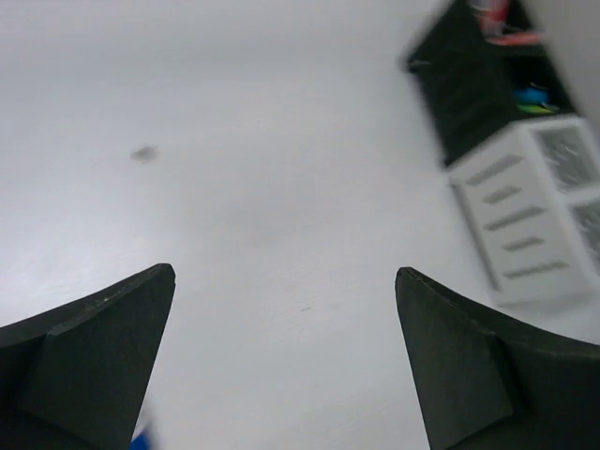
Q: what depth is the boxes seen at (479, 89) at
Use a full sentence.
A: The z-distance from the camera to the boxes seen at (479, 89) is 42.4cm.
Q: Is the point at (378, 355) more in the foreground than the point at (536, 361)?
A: No.
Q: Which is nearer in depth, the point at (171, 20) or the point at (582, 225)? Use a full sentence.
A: Of the point at (171, 20) and the point at (582, 225), the lower depth value goes to the point at (582, 225).
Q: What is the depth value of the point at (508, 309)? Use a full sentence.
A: Looking through the camera, the point at (508, 309) is about 47.3cm away.
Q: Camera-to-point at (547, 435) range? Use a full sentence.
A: Along the camera's viewing axis, the point at (547, 435) is 6.3cm out.
